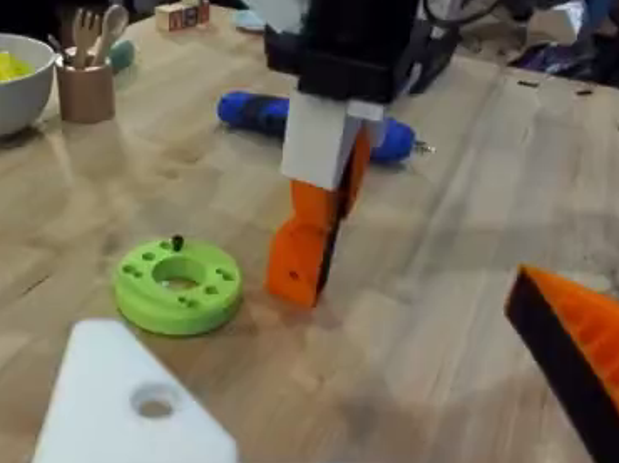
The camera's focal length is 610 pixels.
Of the green round disc and the small cup, the more remote from the camera is the small cup.
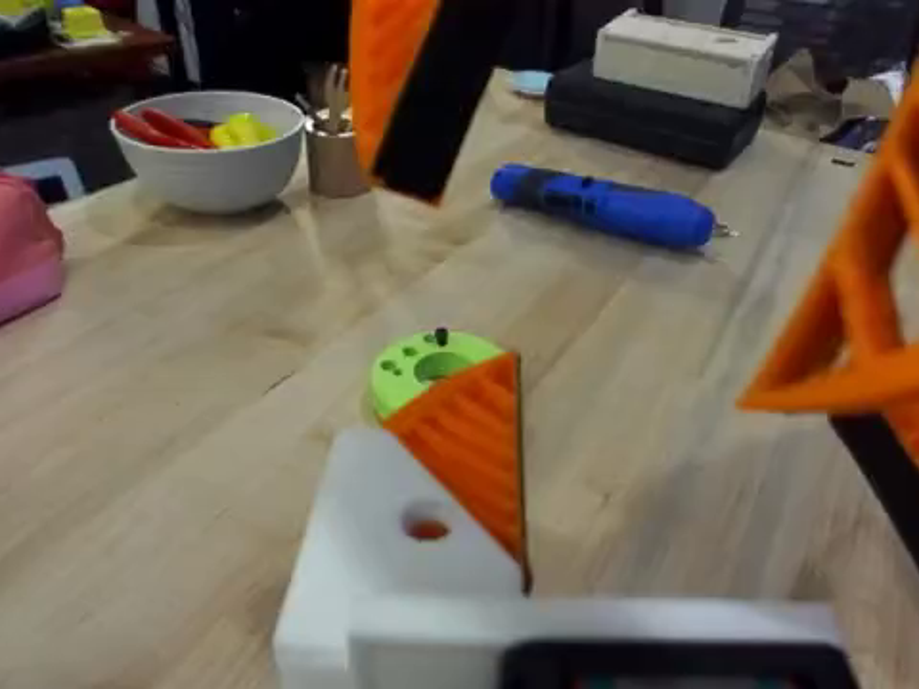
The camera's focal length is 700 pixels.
Of the blue screwdriver and the green round disc, the more remote from the camera is the blue screwdriver.
